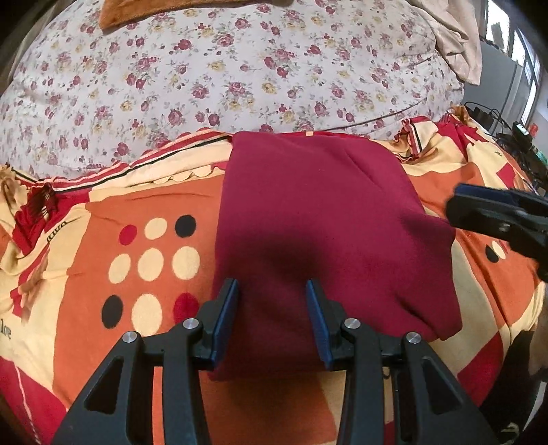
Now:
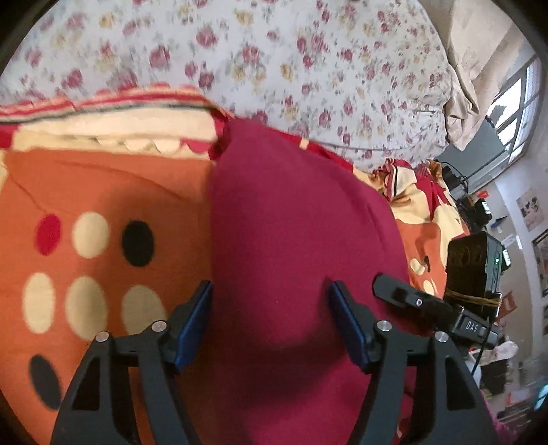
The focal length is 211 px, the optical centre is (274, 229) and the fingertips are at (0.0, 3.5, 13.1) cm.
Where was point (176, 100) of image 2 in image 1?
[199, 140]
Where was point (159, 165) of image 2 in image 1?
[199, 183]
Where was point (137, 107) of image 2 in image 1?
[174, 154]
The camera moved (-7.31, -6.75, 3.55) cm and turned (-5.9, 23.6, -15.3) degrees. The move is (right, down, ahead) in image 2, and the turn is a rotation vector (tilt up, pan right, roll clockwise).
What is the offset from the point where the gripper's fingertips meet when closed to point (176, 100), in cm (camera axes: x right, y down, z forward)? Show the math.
Match in image 1: (199, 140)
Lens distortion: too large to triangulate
Depth ≈ 18.8 cm
Right of the camera ≈ -11.2 cm
Down from the camera ≈ -14.8 cm
From the fingertips = (right, down, depth) - fingertips = (-11.2, -14.8, 18.8) - (0.0, 3.5, 13.1) = (-11.2, -18.3, 5.7) cm
Between the fingers? no
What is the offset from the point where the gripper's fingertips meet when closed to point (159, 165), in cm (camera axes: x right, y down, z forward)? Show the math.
Match in image 1: (199, 183)
Lens distortion: too large to triangulate
Depth ≈ 17.2 cm
Right of the camera ≈ -10.8 cm
Down from the camera ≈ -6.1 cm
From the fingertips = (right, down, depth) - fingertips = (-10.8, -6.1, 17.2) - (0.0, 3.5, 13.1) = (-10.8, -9.6, 4.1) cm
Between the fingers? no
